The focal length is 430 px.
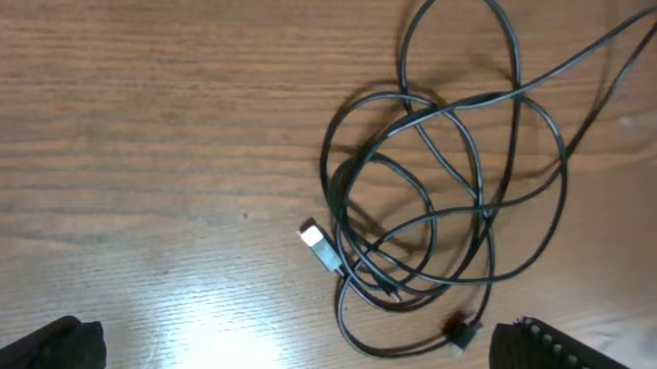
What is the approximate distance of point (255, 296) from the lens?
0.317 metres

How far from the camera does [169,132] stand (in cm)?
27.9

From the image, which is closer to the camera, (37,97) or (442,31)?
(37,97)

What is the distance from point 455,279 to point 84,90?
32.0 cm

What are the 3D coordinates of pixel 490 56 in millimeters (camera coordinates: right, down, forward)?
(131, -105, 362)

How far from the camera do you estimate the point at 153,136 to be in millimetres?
276

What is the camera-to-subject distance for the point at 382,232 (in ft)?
1.141

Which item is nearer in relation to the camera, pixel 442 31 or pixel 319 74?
pixel 319 74

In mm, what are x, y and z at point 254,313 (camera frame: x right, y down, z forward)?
(-56, 97, 318)

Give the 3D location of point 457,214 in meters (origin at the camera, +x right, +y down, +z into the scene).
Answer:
(0.108, 0.025, 0.372)

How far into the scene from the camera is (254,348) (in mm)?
322

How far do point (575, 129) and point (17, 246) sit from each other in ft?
1.486

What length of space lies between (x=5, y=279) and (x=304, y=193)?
0.664 feet

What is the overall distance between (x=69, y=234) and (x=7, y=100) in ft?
0.291

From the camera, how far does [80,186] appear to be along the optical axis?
264 millimetres

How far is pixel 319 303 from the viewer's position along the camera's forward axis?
1.105ft

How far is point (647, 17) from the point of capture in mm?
417

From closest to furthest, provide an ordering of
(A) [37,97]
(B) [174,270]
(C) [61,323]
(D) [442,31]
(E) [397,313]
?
(C) [61,323] < (A) [37,97] < (B) [174,270] < (D) [442,31] < (E) [397,313]

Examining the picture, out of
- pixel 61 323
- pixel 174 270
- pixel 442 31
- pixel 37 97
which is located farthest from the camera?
pixel 442 31

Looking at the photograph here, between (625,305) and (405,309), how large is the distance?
266 mm

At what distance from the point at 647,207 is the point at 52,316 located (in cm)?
54.0

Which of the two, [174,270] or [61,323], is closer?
[61,323]

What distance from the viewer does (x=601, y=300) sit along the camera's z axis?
0.451m
